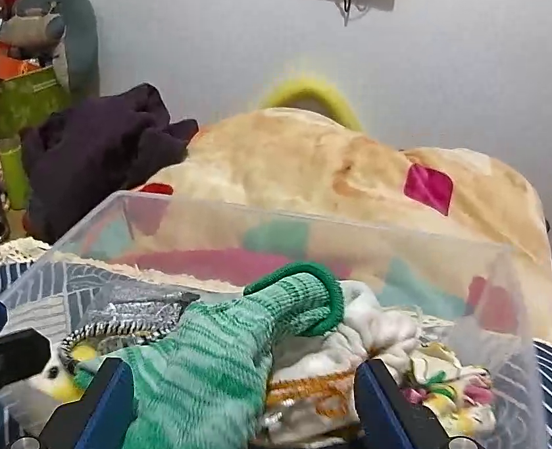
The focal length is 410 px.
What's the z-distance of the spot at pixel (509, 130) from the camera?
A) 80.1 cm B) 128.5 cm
B) 128.5 cm
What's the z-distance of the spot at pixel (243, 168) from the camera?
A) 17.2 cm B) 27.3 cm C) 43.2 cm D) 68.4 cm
D) 68.4 cm
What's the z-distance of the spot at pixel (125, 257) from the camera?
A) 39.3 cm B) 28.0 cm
B) 28.0 cm
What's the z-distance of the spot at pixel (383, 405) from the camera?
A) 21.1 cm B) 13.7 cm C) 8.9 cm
C) 8.9 cm
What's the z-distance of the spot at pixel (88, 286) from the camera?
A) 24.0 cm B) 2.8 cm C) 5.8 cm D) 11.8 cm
A) 24.0 cm
